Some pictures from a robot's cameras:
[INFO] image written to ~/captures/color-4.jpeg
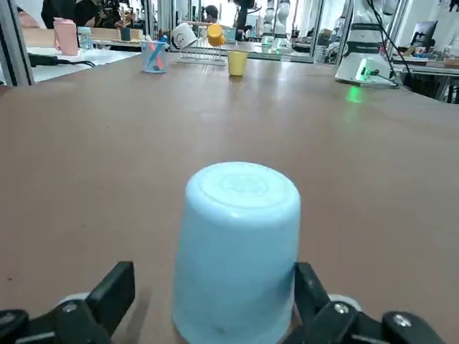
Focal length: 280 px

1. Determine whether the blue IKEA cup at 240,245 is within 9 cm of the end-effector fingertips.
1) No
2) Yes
2
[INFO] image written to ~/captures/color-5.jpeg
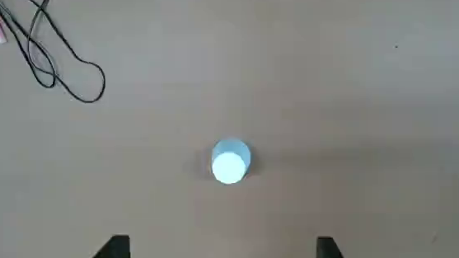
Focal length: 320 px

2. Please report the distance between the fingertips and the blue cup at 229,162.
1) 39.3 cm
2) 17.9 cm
1
